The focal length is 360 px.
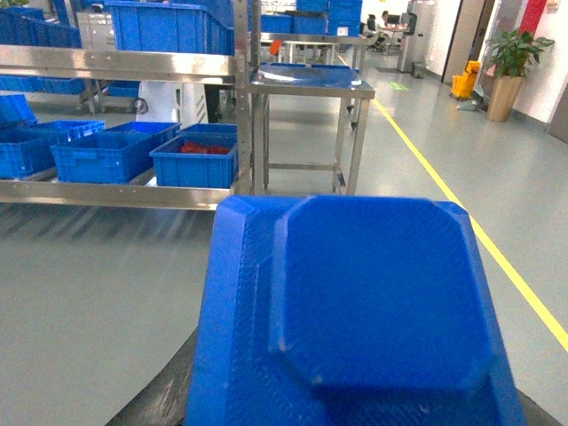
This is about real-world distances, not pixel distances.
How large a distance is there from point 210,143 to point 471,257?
6.733 feet

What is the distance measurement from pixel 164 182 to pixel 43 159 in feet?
2.142

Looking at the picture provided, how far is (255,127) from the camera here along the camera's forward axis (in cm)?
167.5

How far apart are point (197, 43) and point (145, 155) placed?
728 millimetres

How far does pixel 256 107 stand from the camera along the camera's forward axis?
1.622m

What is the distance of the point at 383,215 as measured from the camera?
0.212 feet

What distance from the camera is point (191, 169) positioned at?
63.40 inches

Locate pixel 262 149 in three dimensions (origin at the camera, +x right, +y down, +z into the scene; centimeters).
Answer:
(-14.5, -35.4, 174.9)

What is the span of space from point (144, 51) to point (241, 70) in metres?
0.372

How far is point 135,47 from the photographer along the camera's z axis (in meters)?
1.319

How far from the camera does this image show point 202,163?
1598mm

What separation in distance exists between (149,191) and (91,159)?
11.74 inches

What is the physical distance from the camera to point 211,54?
140.9cm

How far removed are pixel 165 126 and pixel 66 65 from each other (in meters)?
1.103

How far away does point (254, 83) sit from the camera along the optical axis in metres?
1.572

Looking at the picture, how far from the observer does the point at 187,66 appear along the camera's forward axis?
1335 millimetres

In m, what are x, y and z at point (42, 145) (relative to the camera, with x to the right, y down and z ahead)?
(-1.212, -0.371, 1.731)

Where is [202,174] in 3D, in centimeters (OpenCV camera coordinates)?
(-40.2, -21.6, 161.9)
